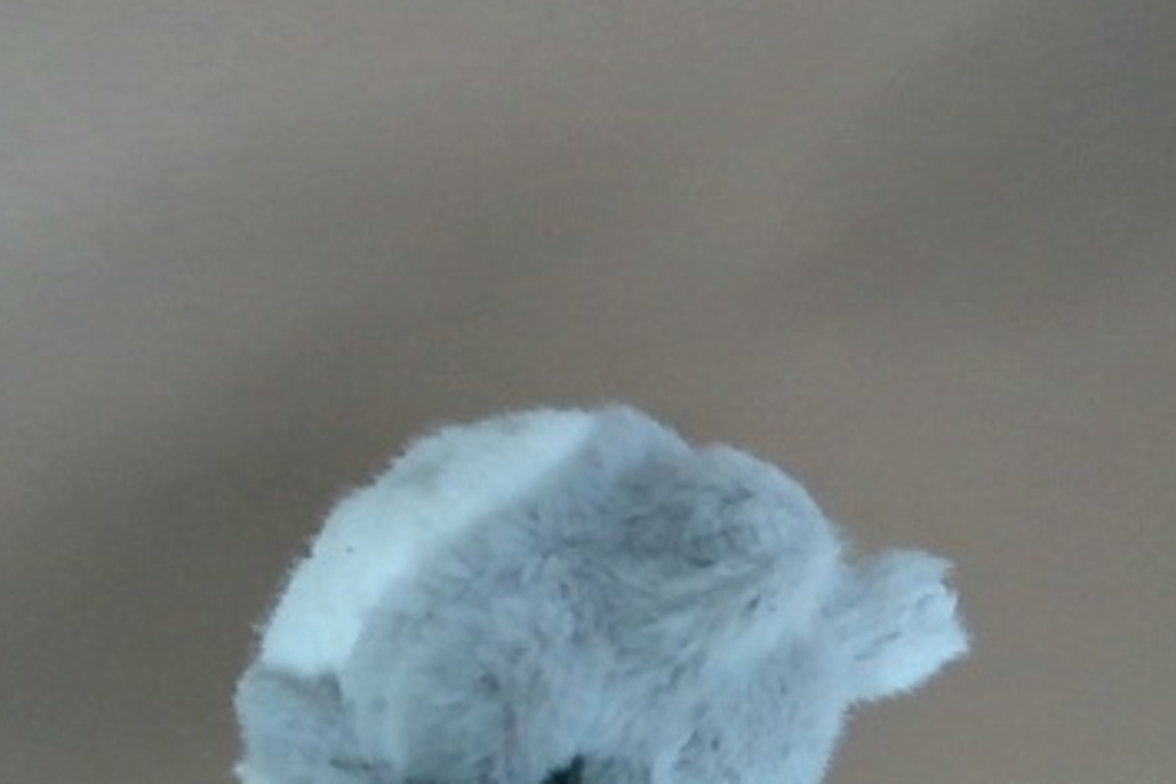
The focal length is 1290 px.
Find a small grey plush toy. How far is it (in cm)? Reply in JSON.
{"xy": [602, 592], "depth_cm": 15.2}
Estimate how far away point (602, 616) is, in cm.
15.0
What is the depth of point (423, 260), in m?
0.374
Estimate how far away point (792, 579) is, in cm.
16.0
